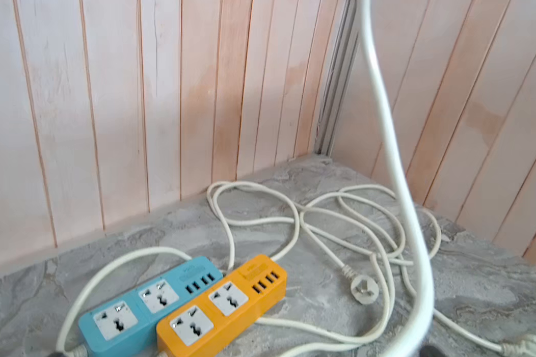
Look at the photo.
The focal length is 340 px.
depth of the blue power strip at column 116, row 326 The camera is 0.344 m from the blue power strip at column 116, row 326.
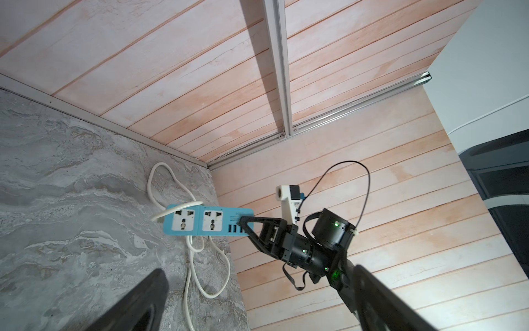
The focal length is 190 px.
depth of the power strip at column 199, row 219 The camera is 0.357 m from the power strip at column 199, row 219.
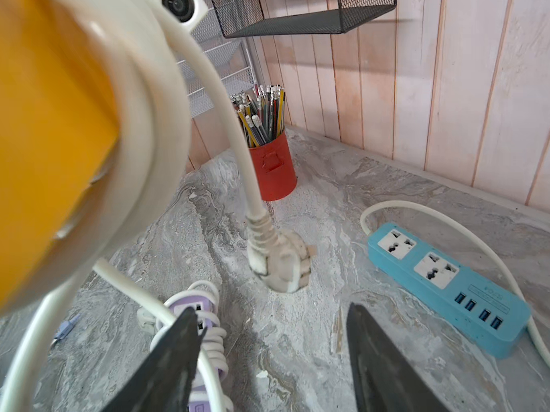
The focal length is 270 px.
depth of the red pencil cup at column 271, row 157 The camera is 0.477 m from the red pencil cup at column 271, row 157.
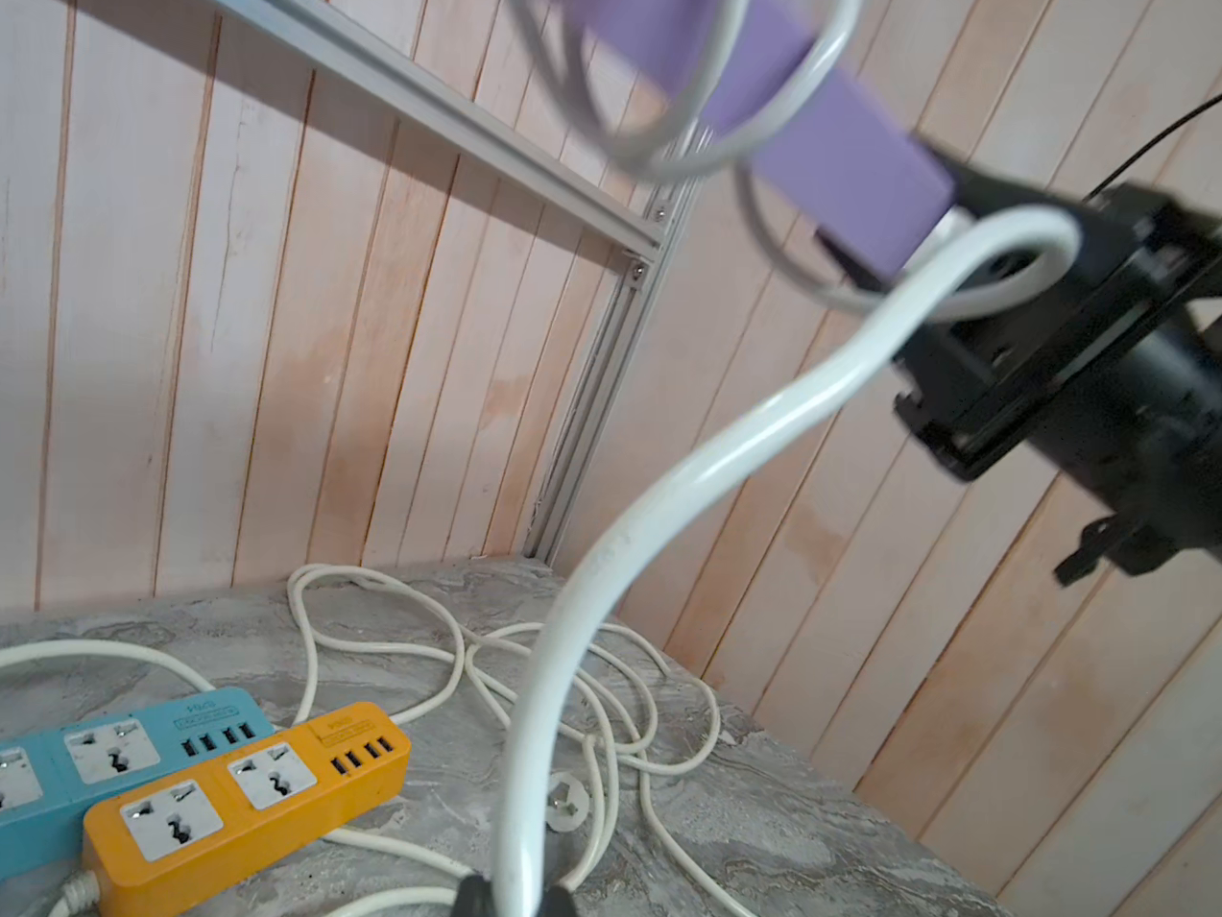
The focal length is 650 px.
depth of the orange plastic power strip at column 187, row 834 The camera is 0.290 m from the orange plastic power strip at column 187, row 834.
